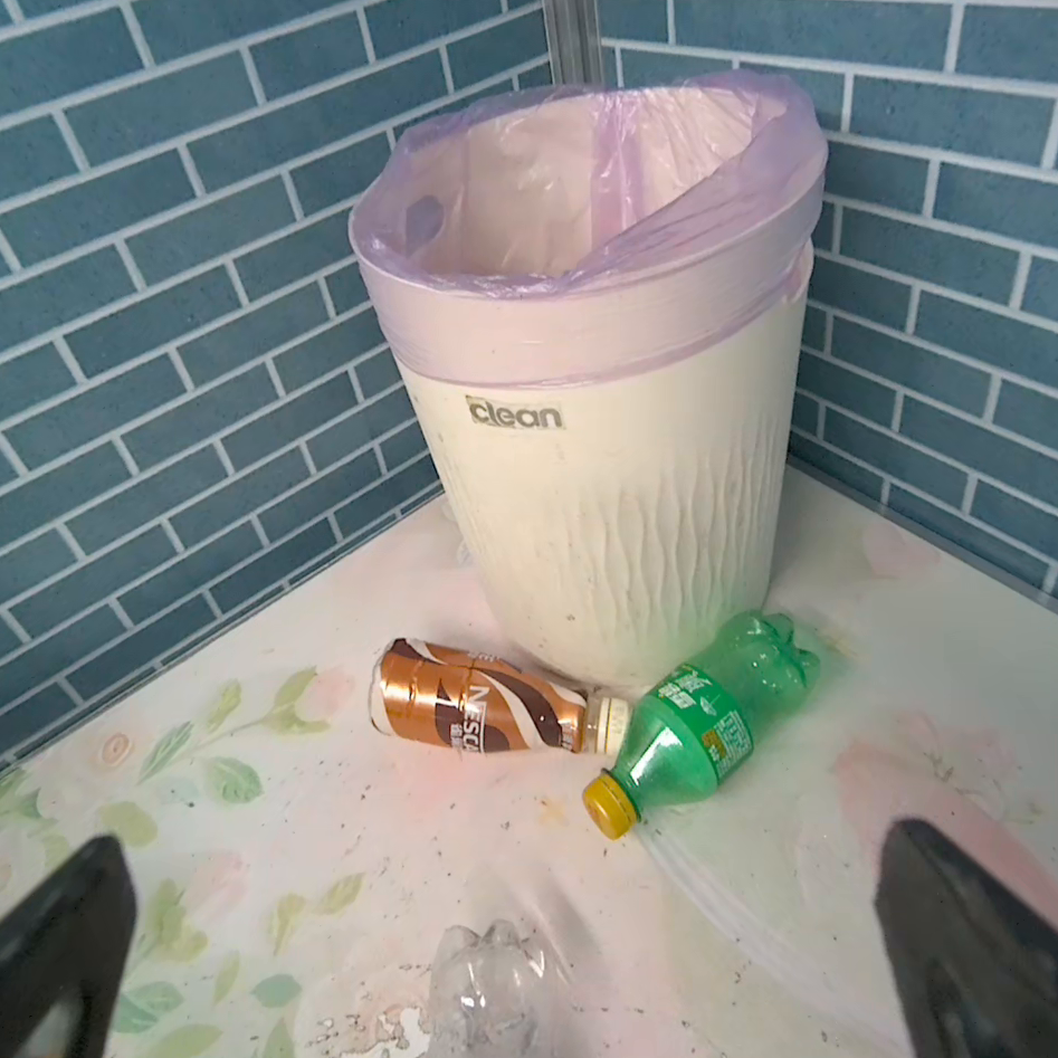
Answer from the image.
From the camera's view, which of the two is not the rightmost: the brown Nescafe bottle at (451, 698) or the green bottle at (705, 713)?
the brown Nescafe bottle

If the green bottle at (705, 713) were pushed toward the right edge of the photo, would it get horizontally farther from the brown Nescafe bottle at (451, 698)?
yes

